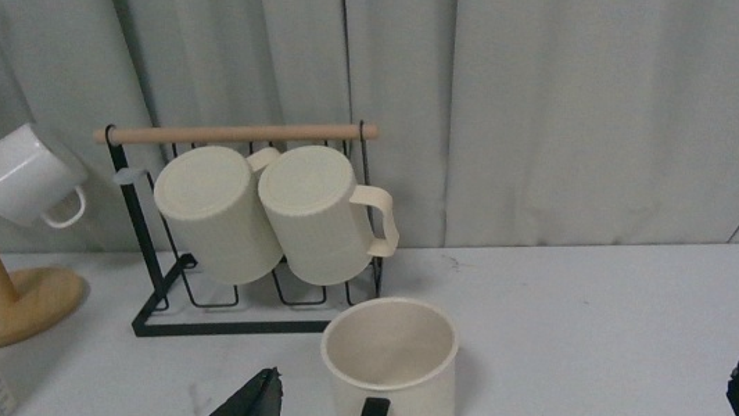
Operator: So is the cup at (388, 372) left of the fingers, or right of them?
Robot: left
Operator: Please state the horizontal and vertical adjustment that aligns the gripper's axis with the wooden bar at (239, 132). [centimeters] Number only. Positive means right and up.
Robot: (-18.4, -8.3)
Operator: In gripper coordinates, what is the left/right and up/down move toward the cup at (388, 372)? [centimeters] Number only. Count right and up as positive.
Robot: (-5.0, -24.6)
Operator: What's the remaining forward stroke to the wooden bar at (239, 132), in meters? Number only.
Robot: 0.390
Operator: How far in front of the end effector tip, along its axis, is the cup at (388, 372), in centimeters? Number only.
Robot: 26.6
